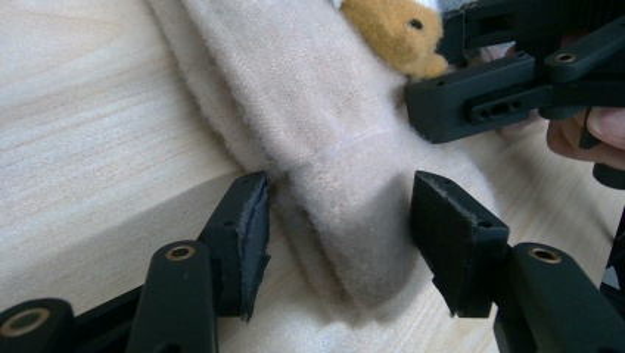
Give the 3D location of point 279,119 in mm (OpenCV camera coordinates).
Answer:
(-10, -17, 99)

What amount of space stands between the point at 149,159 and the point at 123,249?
0.028 meters

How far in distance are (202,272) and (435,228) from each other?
0.060m

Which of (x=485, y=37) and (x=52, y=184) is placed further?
(x=485, y=37)

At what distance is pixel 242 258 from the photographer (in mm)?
68

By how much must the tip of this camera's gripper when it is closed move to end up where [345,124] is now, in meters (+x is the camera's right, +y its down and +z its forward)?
(0.001, -0.025, 0.000)

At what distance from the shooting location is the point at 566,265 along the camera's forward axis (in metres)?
0.062

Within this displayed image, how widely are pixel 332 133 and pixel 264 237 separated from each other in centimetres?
4.4

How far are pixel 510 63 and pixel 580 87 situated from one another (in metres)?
0.020

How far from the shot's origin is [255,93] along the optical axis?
100 mm

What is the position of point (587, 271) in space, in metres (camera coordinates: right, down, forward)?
(0.174, 0.061, 0.200)

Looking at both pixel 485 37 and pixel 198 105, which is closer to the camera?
pixel 198 105

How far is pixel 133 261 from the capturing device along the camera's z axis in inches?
3.44

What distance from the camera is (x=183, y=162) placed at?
10.2 centimetres

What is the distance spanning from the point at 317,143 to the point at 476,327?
11.1 cm

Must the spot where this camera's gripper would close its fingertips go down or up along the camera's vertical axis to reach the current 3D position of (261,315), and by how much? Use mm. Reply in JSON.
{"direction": "down", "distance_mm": 37}

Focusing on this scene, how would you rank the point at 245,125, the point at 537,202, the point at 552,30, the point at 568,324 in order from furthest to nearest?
1. the point at 537,202
2. the point at 552,30
3. the point at 245,125
4. the point at 568,324

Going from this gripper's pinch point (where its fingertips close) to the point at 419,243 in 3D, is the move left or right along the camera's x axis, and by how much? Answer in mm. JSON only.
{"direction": "right", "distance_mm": 22}

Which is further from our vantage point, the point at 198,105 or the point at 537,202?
the point at 537,202

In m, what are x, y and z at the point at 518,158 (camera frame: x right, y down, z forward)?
(0.132, -0.011, 0.203)

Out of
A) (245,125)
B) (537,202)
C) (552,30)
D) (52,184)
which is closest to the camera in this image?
(52,184)

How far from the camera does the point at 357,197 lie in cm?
10.7

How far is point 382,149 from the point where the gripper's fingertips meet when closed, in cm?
2.4

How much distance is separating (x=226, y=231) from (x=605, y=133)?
0.467ft

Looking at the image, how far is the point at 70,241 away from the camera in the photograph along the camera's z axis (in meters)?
0.082

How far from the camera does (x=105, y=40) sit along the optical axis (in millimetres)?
103

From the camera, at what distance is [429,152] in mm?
140
